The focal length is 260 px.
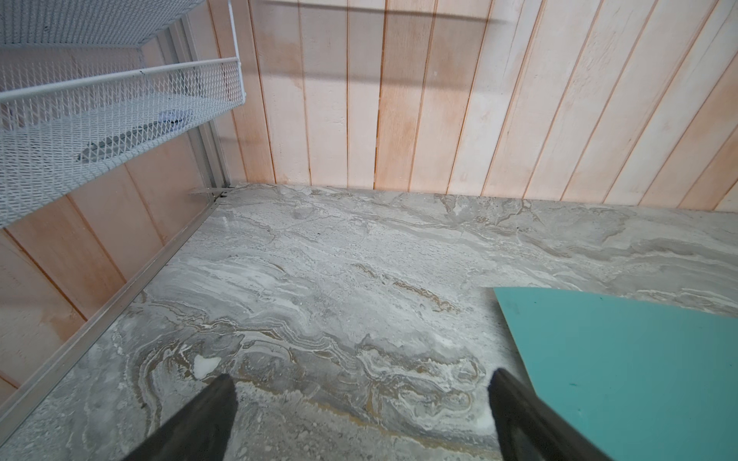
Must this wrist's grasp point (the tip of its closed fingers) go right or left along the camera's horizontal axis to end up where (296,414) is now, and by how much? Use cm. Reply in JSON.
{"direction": "left", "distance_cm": 4.6}

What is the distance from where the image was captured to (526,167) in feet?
1.477

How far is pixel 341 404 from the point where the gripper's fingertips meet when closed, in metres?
0.117

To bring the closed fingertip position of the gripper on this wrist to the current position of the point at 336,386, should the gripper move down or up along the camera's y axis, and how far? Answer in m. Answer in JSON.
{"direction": "down", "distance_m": 0.057}

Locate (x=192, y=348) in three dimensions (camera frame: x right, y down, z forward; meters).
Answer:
(-0.144, 0.088, 0.220)

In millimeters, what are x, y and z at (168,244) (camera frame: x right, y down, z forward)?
(-245, 9, 328)

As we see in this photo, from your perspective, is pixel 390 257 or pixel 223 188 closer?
pixel 390 257

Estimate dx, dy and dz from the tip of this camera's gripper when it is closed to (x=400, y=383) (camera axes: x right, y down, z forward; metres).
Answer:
(0.031, 0.057, 0.109)

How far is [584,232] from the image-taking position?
37.0 cm

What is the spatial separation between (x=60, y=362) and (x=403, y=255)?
32.7 cm

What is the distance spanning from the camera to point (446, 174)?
46.3 cm

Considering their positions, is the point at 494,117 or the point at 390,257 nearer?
the point at 390,257

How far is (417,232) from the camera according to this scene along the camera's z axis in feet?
1.166

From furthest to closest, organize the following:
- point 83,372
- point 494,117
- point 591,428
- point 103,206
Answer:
point 494,117 → point 103,206 → point 83,372 → point 591,428

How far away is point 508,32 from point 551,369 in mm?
397

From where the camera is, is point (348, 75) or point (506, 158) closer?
point (348, 75)

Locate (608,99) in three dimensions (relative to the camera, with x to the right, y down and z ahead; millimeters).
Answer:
(376, -196, 391)

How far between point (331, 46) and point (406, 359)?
396 mm

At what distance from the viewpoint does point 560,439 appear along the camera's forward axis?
0.062 meters

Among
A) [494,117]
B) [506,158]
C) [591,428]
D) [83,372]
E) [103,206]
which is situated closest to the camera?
[591,428]

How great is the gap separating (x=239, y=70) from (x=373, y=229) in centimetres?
24.2

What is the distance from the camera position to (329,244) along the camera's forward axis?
0.330 m

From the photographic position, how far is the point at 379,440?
17.4 centimetres

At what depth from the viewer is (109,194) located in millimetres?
298

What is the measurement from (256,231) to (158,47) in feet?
0.827

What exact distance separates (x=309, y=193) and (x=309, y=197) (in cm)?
1.4

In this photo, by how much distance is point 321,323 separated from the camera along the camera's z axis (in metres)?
0.242
